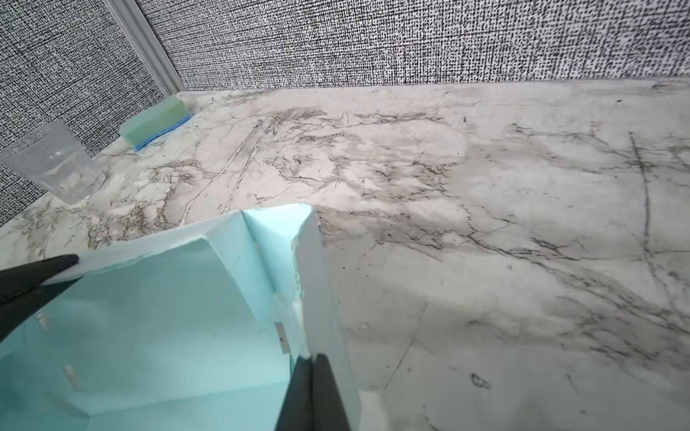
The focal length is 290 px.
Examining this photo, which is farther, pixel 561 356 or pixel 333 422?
pixel 561 356

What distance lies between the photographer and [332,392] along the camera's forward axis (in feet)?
0.250

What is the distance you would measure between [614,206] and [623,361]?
0.307 feet

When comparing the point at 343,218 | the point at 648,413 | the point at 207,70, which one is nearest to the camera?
the point at 648,413

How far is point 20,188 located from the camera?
0.452m

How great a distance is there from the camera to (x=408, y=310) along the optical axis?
0.606 ft

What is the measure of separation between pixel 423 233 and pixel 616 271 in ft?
0.334

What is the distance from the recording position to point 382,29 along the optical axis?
0.375 meters

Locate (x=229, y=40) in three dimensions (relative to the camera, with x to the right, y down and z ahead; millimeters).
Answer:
(-213, -300, 496)

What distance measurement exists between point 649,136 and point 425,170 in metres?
0.151

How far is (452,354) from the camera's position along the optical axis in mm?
165

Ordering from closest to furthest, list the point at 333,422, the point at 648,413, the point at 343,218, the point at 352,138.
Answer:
the point at 333,422
the point at 648,413
the point at 343,218
the point at 352,138

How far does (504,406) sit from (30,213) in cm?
63.3

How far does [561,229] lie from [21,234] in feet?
2.041

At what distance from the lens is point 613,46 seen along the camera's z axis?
0.971 feet

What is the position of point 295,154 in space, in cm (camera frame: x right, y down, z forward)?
(-6.0, -6.7, 32.6)

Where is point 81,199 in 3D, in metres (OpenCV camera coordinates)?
(-0.390, -0.022, 0.384)

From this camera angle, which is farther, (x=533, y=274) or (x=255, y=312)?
(x=533, y=274)

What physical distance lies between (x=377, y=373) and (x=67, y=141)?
484mm

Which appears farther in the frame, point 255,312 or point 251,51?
point 251,51

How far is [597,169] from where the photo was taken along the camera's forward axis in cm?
22.1

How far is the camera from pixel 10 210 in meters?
0.445

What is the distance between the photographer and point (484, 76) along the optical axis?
357 mm
